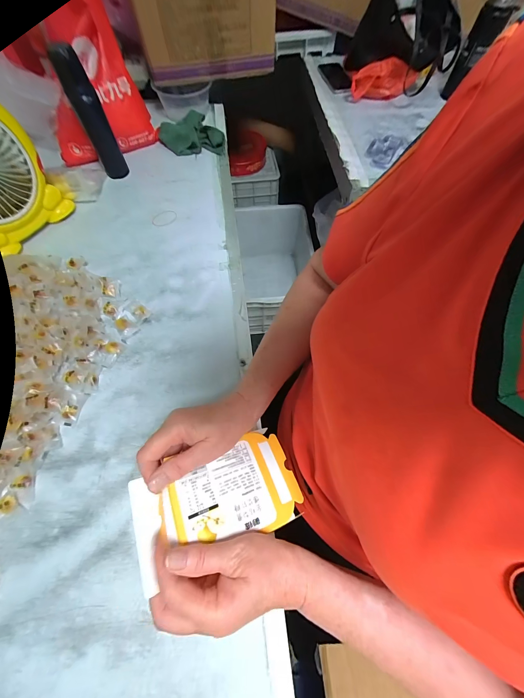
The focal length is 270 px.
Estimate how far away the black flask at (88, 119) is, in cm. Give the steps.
Edge pixels: (53, 42), (124, 177)
Actual span ≈ 32.5 cm
Span in the image = √((124 − 53)² + (177 − 42)²) = 153 px
Depth = focal length × actual span / span in the image = 270 × 32.5 / 153 = 57.4 cm
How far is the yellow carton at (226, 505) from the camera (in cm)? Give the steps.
Edge pixels: (135, 544), (292, 471)
Actual span ≈ 18.5 cm
Span in the image = √((292 − 135)² + (544 − 471)²) = 173 px
Depth = focal length × actual span / span in the image = 270 × 18.5 / 173 = 28.9 cm
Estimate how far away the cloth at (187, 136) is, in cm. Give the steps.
Edge pixels: (158, 134), (224, 134)
Actual span ≈ 17.4 cm
Span in the image = 224 − 158 = 66 px
Depth = focal length × actual span / span in the image = 270 × 17.4 / 66 = 71.2 cm
